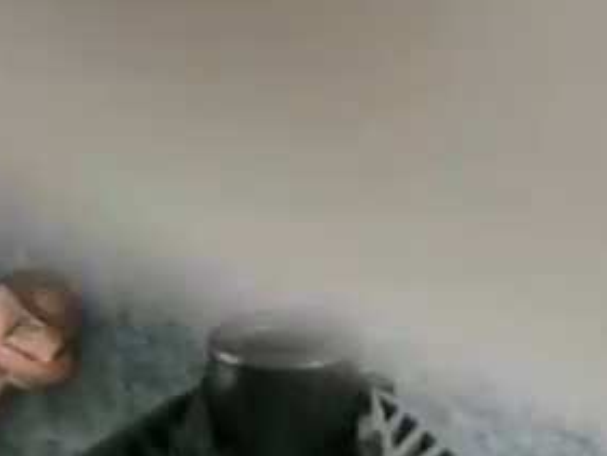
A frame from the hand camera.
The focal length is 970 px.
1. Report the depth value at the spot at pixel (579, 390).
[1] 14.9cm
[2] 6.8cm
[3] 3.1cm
[1]
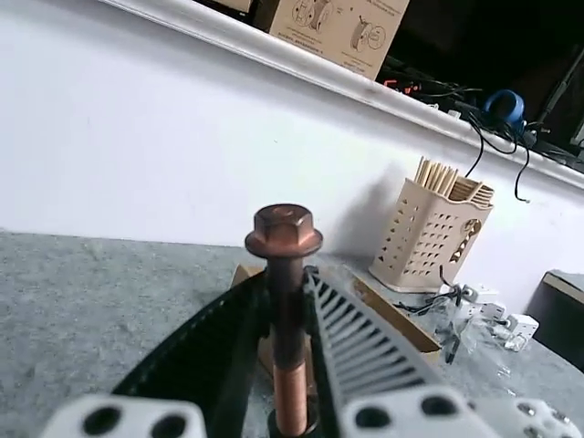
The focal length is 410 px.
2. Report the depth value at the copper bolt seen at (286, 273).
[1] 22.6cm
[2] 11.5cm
[2]
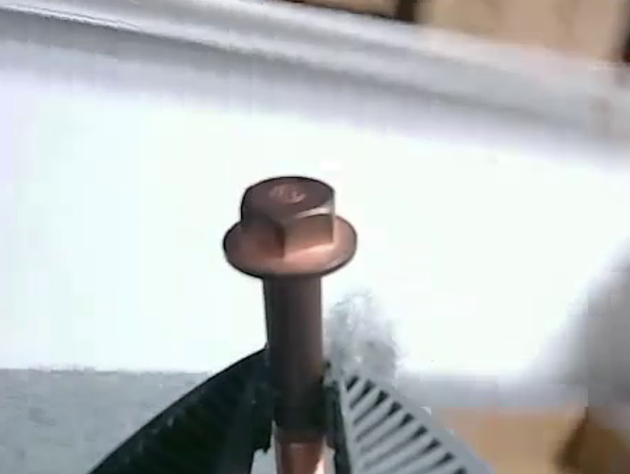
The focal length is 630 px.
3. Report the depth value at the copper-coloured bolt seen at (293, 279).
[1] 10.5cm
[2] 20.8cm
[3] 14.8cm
[1]
